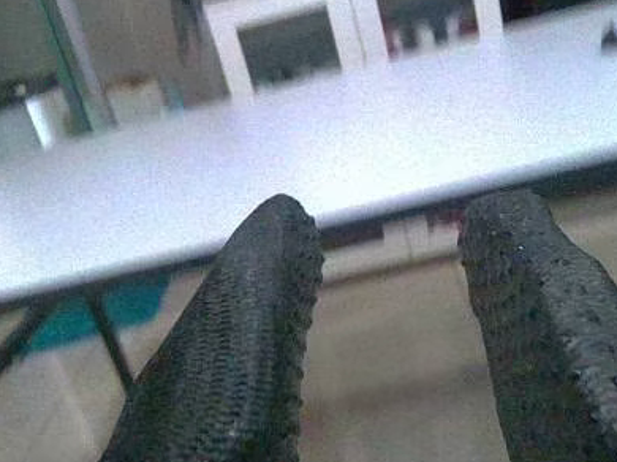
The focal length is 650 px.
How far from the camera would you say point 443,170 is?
1.763ft

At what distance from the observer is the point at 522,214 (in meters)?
0.088

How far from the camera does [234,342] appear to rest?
6.7 centimetres

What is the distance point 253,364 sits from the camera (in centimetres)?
6.5

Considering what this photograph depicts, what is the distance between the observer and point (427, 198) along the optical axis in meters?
0.527

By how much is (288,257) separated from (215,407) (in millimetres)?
26

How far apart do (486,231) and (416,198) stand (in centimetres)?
44.2

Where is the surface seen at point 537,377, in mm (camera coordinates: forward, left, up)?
(70, -25, -16)

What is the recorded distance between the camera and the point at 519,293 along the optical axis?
0.077m

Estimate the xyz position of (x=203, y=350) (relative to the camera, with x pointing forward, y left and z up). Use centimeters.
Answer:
(6.7, 1.1, -1.2)

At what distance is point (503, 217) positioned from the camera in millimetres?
88

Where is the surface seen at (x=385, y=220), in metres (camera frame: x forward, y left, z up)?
(0.541, -0.065, 0.009)

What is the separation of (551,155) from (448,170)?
83 mm

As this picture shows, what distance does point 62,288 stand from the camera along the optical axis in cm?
56.1

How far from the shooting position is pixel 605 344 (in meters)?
0.062
